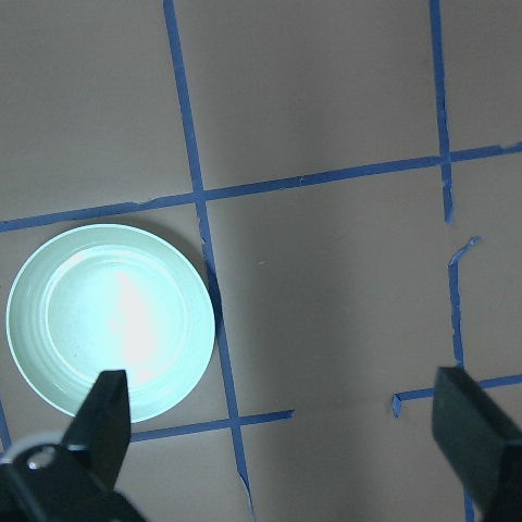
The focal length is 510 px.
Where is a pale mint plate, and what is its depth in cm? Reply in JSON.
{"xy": [106, 298], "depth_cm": 49.7}
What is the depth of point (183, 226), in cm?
49.1
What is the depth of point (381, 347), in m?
0.520
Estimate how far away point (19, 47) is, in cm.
45.7
